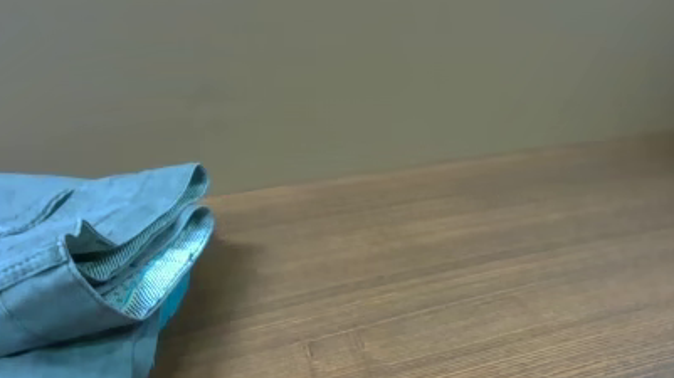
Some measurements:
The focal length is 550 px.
- sensor-to-surface at x=493, y=373 distance (cm): 33.8
- larger camera distance the surface at x=343, y=350 or the surface at x=600, y=274: surface at x=600, y=274
- the surface at x=671, y=148–the surface at x=402, y=118 distance (cm): 36.5
- sensor-to-surface at x=392, y=267 distance (cm): 46.2
